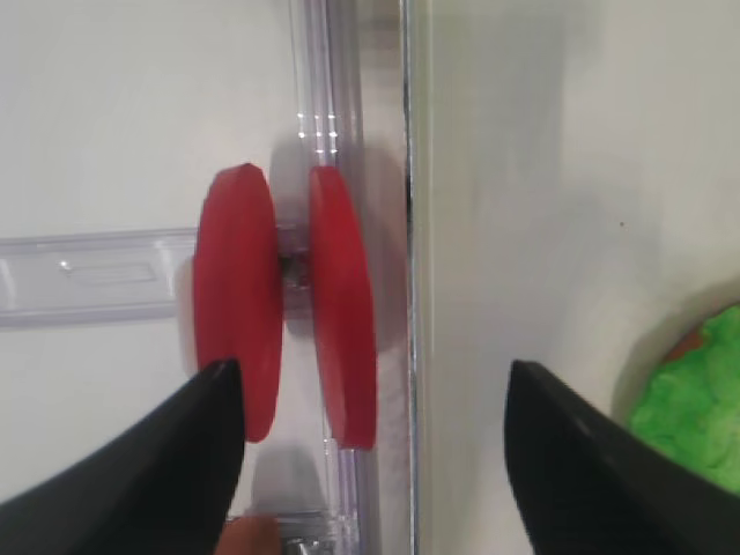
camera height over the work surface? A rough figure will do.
roughly 21 centimeters

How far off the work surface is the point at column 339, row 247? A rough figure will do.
roughly 7 centimeters

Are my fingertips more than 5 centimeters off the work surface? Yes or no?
yes

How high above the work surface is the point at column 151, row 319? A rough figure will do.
roughly 0 centimeters

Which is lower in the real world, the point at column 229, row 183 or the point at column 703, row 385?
the point at column 703, row 385

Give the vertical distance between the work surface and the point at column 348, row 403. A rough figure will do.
roughly 8 centimeters

